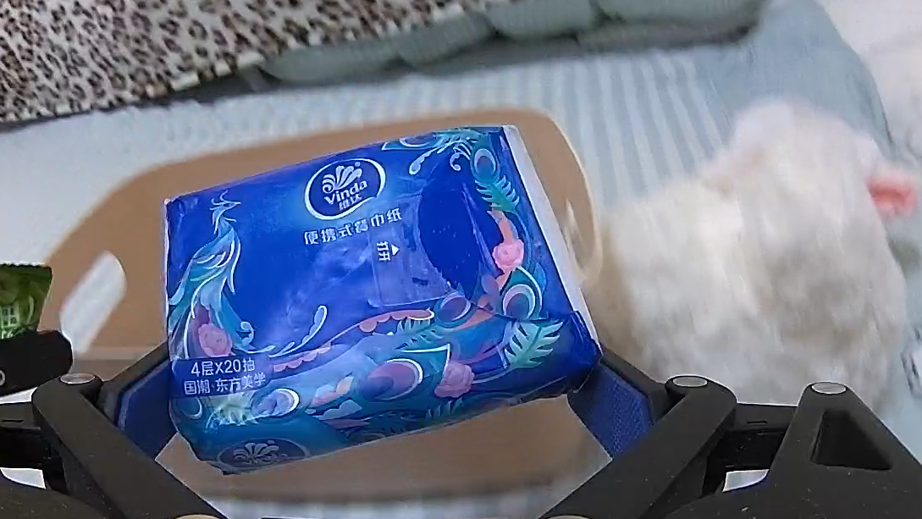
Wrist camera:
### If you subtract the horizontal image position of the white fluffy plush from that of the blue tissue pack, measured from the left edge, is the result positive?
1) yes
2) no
2

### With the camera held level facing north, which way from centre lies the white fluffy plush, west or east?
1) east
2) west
1

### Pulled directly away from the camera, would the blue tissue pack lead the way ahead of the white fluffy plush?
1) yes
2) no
2

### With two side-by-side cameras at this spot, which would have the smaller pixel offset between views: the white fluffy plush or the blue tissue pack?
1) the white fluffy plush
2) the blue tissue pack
1

